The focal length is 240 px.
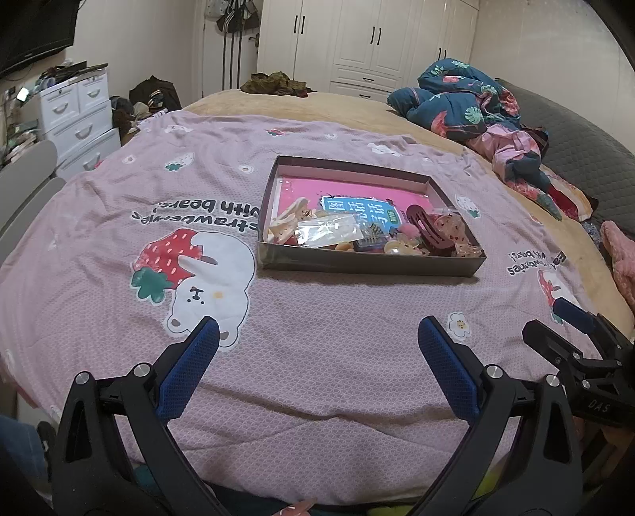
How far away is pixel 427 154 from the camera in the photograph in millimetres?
644

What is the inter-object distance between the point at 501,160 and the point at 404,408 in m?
0.96

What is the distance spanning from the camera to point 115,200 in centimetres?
30.6

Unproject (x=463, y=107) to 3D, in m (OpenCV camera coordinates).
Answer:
(0.732, -0.728, 0.899)

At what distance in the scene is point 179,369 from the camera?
2.67 inches

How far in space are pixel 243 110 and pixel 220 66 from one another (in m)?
2.64

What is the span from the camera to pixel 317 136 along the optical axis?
1.911ft

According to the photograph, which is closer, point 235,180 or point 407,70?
point 235,180

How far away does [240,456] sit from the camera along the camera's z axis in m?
0.13

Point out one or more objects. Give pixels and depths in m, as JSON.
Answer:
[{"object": "tray", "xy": [369, 266], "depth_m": 0.274}]

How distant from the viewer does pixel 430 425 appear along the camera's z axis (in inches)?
6.24

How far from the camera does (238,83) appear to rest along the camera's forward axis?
255.8 centimetres

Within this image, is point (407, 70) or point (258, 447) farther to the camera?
point (407, 70)

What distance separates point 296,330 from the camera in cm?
21.7

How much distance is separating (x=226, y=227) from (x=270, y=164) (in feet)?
0.65

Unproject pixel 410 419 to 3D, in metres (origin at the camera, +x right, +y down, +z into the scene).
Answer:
(0.080, 0.142, 0.162)

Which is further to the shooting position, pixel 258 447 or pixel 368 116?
pixel 368 116

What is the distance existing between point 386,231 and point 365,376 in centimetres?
22.1
